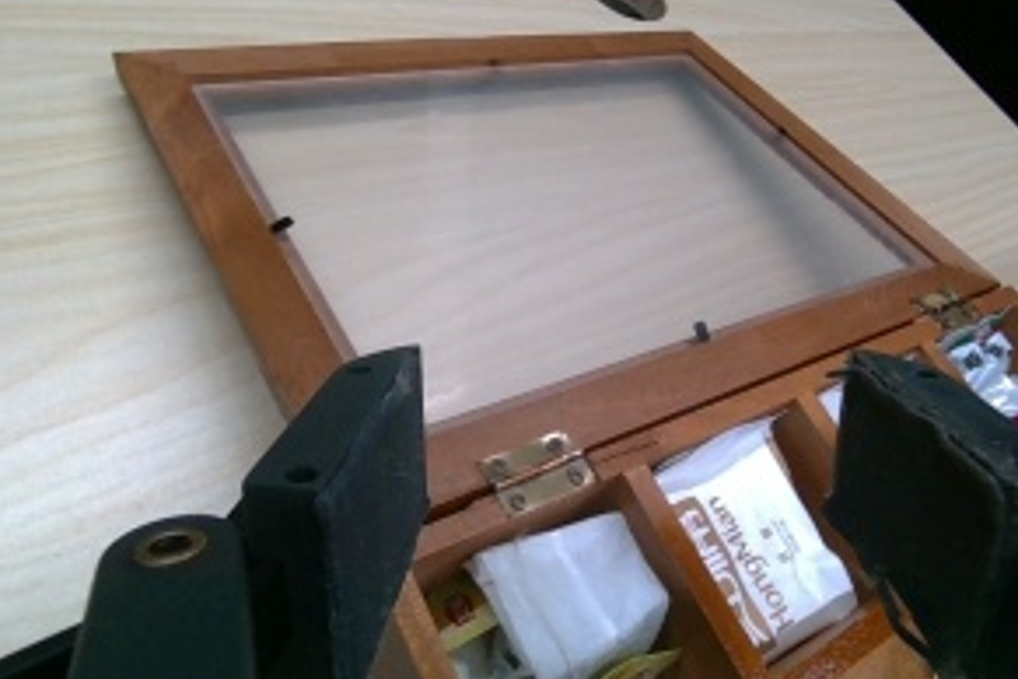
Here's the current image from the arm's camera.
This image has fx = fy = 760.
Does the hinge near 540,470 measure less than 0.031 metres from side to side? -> Yes.
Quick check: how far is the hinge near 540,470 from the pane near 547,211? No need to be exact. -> 0.15 metres.
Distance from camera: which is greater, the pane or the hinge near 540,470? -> The pane.
